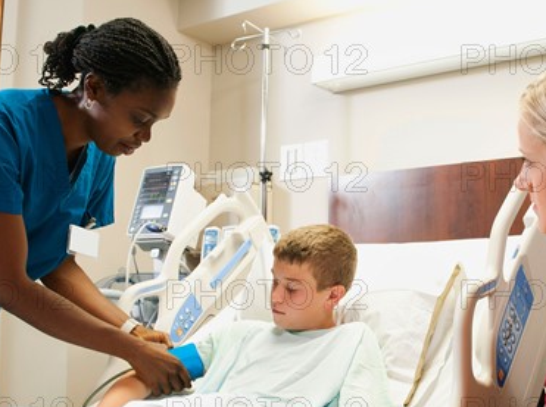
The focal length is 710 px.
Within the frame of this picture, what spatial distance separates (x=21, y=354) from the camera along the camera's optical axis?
10.7ft

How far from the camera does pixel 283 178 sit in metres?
3.88

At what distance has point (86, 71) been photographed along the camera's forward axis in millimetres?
1558

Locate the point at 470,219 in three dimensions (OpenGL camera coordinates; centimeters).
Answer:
(84, -7, -299)

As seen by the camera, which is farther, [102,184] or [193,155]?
[193,155]

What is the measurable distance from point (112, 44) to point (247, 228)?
1040 mm

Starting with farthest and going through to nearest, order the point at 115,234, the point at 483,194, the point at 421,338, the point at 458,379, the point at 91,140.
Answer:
the point at 115,234
the point at 483,194
the point at 421,338
the point at 91,140
the point at 458,379

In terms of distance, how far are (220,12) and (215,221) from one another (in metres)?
1.15

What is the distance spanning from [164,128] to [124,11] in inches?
25.3

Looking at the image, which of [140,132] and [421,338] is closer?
[140,132]

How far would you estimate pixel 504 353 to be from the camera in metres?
1.54

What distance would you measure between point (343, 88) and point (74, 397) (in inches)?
79.3

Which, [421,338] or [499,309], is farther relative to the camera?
[421,338]

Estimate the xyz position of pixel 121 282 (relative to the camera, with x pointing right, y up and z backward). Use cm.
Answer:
(-74, -39, -348)

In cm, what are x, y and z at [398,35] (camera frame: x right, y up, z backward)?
(61, 82, -349)

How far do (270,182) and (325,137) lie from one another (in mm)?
382

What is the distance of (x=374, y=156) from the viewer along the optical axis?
11.6ft

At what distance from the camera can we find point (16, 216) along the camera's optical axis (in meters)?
1.41

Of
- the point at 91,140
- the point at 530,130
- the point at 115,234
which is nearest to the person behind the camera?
the point at 530,130

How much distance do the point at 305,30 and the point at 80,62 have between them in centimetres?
252

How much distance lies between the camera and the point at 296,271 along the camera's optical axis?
1.75m

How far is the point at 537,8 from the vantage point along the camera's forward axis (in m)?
3.00

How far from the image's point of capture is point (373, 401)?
57.1 inches
